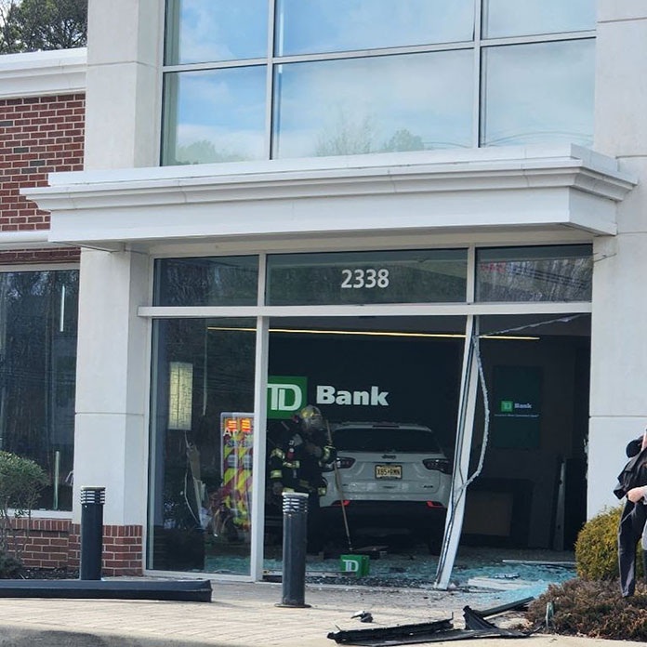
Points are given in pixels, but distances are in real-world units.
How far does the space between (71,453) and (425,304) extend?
4618 millimetres

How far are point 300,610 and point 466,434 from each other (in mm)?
2723

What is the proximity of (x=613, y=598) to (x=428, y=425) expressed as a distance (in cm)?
977

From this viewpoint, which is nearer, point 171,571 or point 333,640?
point 333,640

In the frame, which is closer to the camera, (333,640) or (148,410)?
(333,640)

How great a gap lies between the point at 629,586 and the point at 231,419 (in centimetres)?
538

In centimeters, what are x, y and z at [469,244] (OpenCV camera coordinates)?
(140, -76, 1362)

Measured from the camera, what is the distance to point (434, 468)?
53.9 feet

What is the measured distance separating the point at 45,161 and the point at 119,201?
2.02 metres

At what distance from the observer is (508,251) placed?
44.3 feet

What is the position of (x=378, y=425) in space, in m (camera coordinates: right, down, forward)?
(0.65, 1.20, 16.78)

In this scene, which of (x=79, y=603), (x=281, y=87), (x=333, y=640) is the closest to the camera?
(x=333, y=640)

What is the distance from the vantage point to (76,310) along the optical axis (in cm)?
1591

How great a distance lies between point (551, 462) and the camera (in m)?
20.0

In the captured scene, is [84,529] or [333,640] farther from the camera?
[84,529]

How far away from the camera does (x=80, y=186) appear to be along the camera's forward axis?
1418cm

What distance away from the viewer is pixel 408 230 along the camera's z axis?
13.0m

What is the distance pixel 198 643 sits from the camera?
32.3 feet

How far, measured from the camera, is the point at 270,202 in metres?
13.5

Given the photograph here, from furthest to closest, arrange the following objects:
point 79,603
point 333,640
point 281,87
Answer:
1. point 281,87
2. point 79,603
3. point 333,640

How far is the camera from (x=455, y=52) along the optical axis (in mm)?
13719

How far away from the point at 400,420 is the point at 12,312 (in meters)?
6.09

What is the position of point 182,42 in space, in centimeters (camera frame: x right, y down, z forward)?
(-150, -300, 1518)
